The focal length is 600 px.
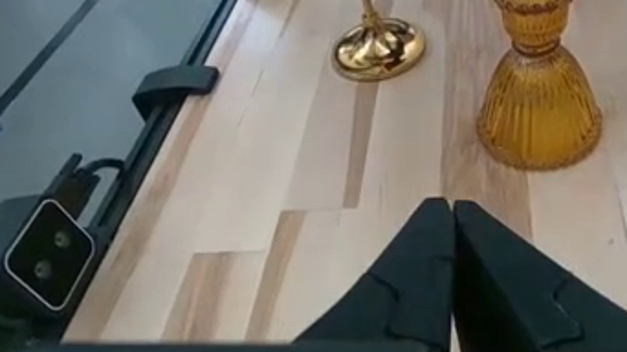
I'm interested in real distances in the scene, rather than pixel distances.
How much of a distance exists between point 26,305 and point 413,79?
243 mm

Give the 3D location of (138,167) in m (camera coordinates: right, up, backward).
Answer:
(-0.107, 0.006, -0.391)

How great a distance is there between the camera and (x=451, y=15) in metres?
0.416

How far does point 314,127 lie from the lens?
37.2cm

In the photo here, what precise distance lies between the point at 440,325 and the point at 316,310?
8.87 inches

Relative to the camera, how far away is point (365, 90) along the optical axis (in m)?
0.384

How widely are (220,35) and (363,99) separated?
0.527ft

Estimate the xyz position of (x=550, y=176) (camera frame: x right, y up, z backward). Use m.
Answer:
(0.122, -0.001, -0.294)

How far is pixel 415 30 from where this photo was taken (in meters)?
0.403

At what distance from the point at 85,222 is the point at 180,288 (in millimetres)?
81

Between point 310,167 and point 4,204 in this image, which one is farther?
point 310,167

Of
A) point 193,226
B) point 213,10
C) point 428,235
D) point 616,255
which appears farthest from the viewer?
point 213,10

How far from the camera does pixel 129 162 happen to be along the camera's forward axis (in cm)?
39.7

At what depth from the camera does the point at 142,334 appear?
30.3 cm

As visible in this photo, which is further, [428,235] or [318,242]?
[318,242]

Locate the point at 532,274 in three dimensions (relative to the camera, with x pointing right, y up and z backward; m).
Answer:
(0.027, -0.012, -0.072)

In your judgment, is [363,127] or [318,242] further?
[363,127]

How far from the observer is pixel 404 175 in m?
0.324

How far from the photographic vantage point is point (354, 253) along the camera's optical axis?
0.980ft

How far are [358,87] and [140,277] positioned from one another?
0.172 meters

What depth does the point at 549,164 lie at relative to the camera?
0.296m

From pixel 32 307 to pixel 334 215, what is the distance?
5.82 inches

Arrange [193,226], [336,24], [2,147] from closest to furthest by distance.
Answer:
1. [193,226]
2. [336,24]
3. [2,147]
